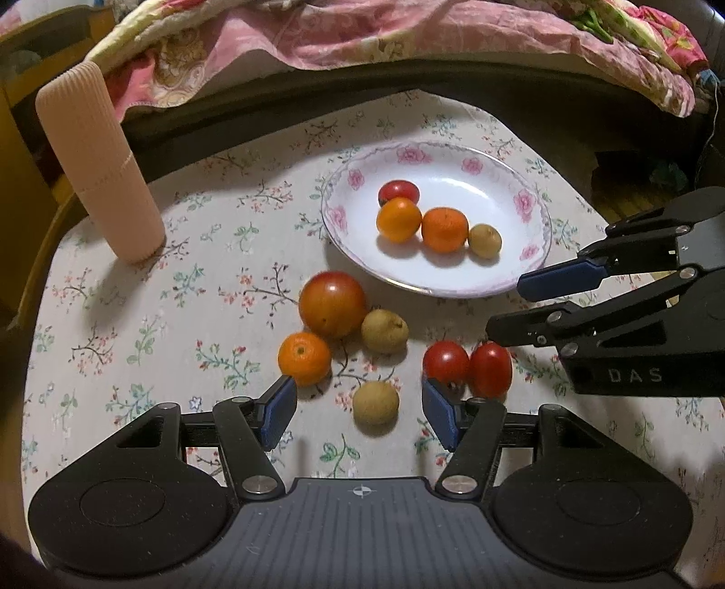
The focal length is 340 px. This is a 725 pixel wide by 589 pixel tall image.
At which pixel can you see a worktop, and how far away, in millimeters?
(136,316), 238 millimeters

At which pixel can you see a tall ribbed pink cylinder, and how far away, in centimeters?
(97, 163), 18.3 centimeters

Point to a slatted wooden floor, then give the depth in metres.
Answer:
[634,199], 0.768 metres

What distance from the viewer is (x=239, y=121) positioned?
0.320 m

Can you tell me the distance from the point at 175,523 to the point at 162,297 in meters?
0.249

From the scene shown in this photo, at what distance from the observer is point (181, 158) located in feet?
1.046

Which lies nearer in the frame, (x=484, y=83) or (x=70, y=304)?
(x=70, y=304)

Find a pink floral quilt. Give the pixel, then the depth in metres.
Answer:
[362,36], 0.294 metres

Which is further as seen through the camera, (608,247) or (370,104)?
(370,104)

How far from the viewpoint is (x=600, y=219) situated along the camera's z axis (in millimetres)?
289

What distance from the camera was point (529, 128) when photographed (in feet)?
1.553

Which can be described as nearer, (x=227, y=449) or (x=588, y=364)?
(x=227, y=449)

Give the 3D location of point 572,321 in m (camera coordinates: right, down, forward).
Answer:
(0.086, 0.007, 0.119)

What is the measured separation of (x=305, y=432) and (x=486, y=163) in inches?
10.94

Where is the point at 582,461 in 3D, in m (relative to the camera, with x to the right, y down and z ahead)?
(0.048, 0.034, 0.057)

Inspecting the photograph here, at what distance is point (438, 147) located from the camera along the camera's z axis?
301 millimetres

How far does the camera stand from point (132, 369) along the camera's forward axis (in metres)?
0.211

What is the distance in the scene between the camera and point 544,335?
0.460 feet

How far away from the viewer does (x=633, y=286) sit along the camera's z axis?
9.49 inches

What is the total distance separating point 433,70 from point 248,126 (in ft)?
0.807

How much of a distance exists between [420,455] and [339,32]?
1.328 ft
